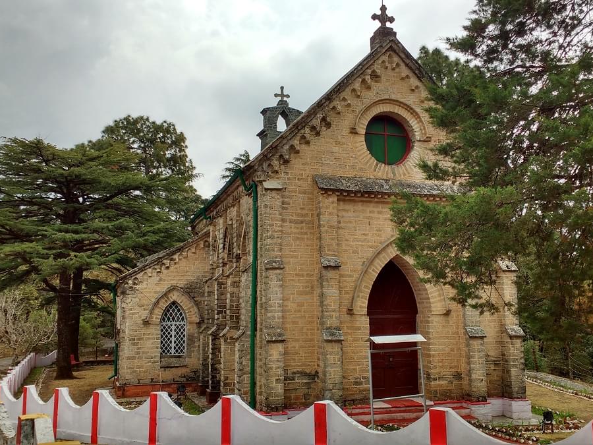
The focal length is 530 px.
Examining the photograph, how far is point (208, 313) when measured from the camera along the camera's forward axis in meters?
19.1

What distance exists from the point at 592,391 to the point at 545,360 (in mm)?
13552

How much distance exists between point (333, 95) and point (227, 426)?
9.05m

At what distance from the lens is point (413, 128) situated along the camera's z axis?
50.1ft

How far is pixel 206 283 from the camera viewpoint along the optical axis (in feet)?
65.0

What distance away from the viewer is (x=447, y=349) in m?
14.2

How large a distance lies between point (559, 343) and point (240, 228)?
9.73 meters

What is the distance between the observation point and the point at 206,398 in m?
17.7

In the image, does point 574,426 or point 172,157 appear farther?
point 172,157

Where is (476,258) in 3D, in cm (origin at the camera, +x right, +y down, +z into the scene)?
(301, 60, 890)

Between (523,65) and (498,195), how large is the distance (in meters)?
3.02

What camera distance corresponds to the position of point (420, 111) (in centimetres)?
1528

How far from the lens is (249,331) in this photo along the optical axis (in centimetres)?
1427

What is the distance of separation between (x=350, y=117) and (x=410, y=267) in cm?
444

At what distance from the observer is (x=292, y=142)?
1411cm

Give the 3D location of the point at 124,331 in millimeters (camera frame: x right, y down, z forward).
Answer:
(-6064, 3867, 19015)

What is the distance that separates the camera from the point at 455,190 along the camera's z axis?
14629mm

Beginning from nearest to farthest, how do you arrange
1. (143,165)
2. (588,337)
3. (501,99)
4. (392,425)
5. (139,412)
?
(501,99) → (139,412) → (392,425) → (588,337) → (143,165)

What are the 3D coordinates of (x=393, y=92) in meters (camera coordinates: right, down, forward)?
(2.77, -3.70, 15.20)

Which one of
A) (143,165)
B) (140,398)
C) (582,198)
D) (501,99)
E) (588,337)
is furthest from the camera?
(143,165)

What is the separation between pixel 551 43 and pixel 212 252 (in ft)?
44.1

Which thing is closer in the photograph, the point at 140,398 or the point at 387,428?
the point at 387,428

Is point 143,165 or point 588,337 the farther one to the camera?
point 143,165
